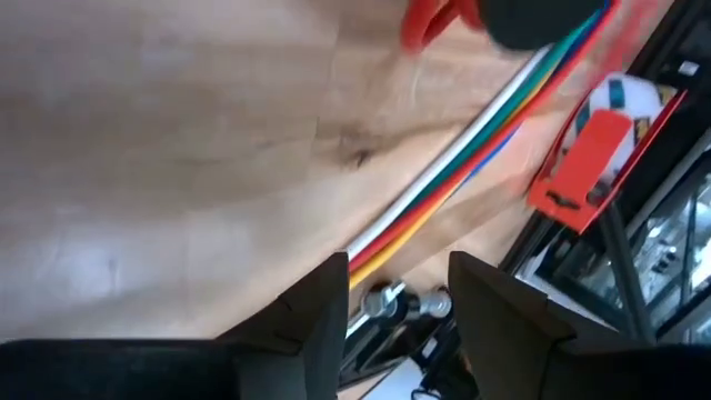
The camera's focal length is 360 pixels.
(1) camera to the spot at pixel 362,306 distance pls
Solution: 18.0 centimetres
(2) how far away is the spot at pixel 398,227 from the camera in this shot
Solution: 15.1 centimetres
(3) Distance of the spot at pixel 152,306 from the lens?
Solution: 8.6 centimetres
(4) In this picture, how far from the camera is the spot at pixel 427,22?
Solution: 9.4 centimetres
(5) Depth estimate for the spot at pixel 324,119, please.
Solution: 9.2 centimetres
